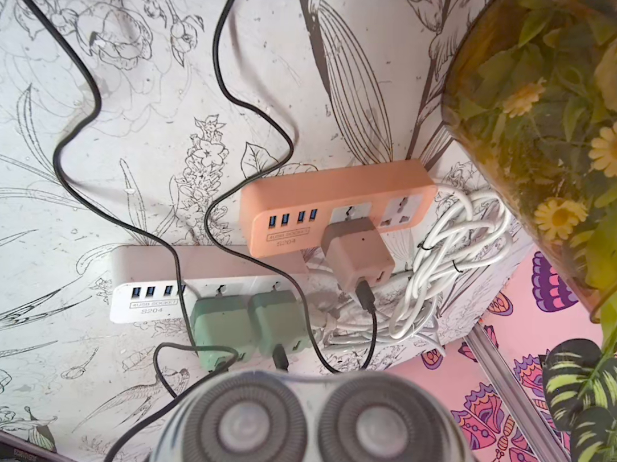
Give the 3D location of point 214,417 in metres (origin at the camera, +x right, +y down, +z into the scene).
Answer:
(-0.016, 0.030, 0.067)

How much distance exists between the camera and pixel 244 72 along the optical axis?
220mm

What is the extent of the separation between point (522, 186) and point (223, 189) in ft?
0.648

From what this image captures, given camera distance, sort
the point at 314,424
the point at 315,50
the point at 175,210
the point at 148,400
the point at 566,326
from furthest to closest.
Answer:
the point at 566,326 > the point at 148,400 > the point at 175,210 > the point at 315,50 > the point at 314,424

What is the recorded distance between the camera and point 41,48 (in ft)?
0.580

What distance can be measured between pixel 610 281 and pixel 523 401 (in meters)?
0.679

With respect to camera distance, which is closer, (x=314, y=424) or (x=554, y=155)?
(x=314, y=424)

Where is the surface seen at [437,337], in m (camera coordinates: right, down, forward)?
(0.251, 0.194, 0.742)

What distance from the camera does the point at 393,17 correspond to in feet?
0.750

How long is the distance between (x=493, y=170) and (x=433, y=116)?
66 mm

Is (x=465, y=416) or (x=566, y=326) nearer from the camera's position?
(x=566, y=326)

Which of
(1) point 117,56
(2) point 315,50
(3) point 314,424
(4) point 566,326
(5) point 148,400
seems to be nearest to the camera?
(3) point 314,424

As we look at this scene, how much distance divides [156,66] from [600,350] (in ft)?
1.034

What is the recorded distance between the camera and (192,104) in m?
0.222

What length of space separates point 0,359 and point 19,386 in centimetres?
5.0

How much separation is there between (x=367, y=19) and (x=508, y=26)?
91 millimetres

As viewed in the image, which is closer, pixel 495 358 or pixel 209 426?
pixel 209 426

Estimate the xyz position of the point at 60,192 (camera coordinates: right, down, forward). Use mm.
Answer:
(-148, -22, 231)

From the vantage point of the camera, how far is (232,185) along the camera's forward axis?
0.276 meters

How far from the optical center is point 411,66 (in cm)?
25.8

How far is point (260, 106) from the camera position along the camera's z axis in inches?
9.38

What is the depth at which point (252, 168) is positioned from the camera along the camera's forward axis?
27.1 cm

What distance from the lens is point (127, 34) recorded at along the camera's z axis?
0.185m
